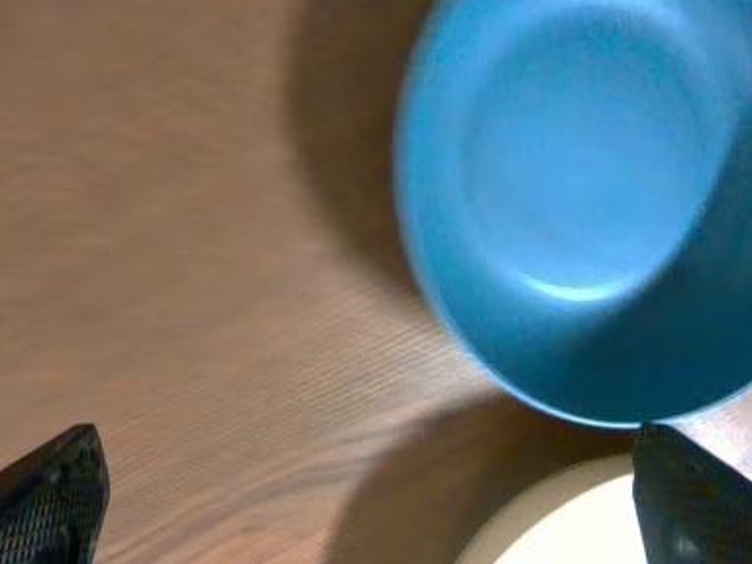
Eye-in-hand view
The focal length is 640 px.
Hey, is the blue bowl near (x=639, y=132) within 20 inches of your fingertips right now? Yes.
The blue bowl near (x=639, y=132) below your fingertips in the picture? No.
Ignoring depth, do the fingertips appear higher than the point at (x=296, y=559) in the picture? Yes.
